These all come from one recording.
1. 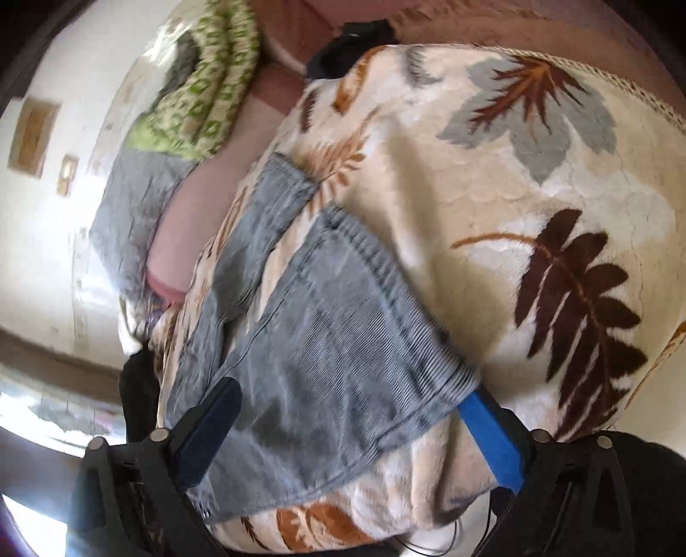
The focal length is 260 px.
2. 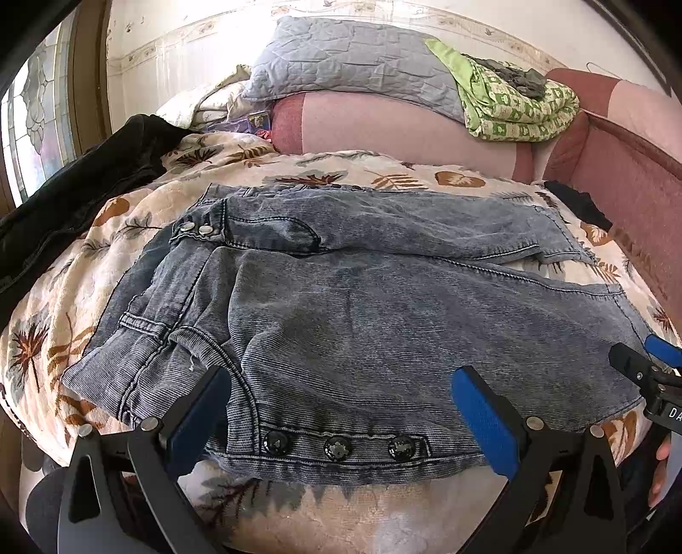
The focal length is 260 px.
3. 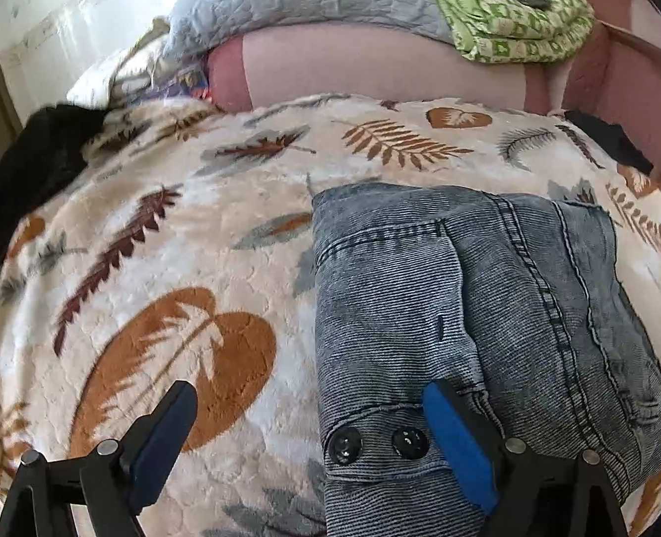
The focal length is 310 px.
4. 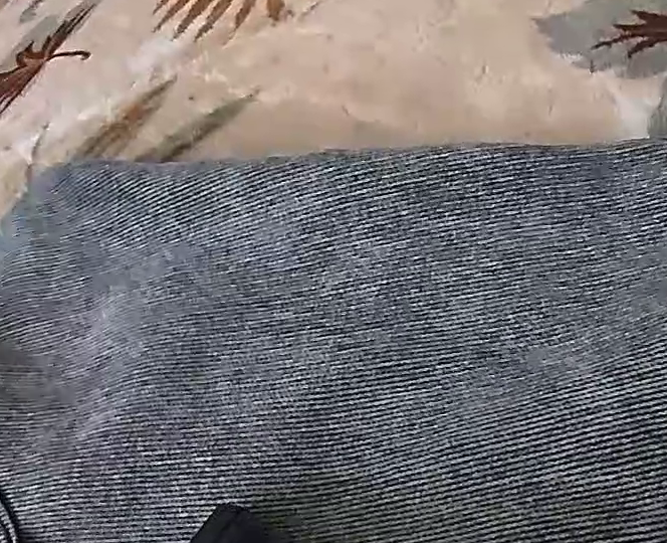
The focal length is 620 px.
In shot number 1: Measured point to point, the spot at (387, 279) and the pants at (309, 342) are 7.6 centimetres apart.
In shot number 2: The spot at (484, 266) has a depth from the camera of 24.9 centimetres.
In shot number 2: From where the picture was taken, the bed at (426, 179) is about 46.1 centimetres away.
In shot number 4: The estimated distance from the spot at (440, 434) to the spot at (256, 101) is 14.4 centimetres.
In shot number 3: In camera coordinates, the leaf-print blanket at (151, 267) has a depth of 22.2 centimetres.
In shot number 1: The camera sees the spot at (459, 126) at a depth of 13.6 centimetres.
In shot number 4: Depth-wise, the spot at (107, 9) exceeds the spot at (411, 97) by 14.5 centimetres.
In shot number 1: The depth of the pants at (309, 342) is 18.0 centimetres.
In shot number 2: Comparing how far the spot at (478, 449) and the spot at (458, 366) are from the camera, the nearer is the spot at (478, 449).
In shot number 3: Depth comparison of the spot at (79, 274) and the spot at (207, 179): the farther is the spot at (207, 179).
